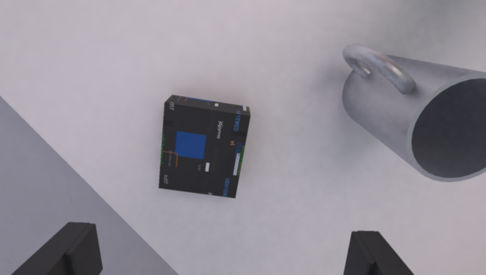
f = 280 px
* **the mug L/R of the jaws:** Right.
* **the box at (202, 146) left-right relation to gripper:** Left.
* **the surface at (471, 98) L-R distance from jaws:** Right 16.6 cm.
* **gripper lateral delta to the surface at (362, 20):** Right 11.0 cm.
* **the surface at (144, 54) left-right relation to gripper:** Left.
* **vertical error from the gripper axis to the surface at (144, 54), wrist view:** Up 5.6 cm.
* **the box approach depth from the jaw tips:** 15.5 cm.
